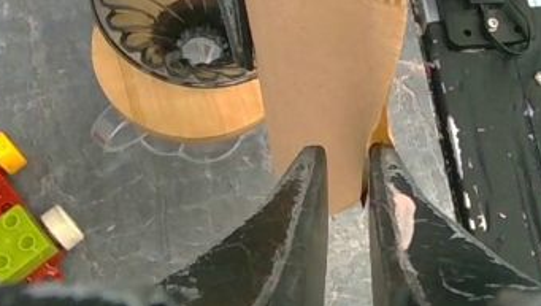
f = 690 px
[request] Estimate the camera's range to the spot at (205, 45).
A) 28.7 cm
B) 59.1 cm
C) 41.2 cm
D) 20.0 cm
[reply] C
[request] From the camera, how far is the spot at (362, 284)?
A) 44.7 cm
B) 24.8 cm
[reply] A
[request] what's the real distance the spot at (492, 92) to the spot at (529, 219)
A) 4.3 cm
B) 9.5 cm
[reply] B
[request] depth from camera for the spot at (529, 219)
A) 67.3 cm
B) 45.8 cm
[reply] B
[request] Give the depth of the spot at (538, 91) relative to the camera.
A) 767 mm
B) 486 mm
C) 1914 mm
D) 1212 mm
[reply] B
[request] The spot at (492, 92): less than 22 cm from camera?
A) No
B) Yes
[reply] A
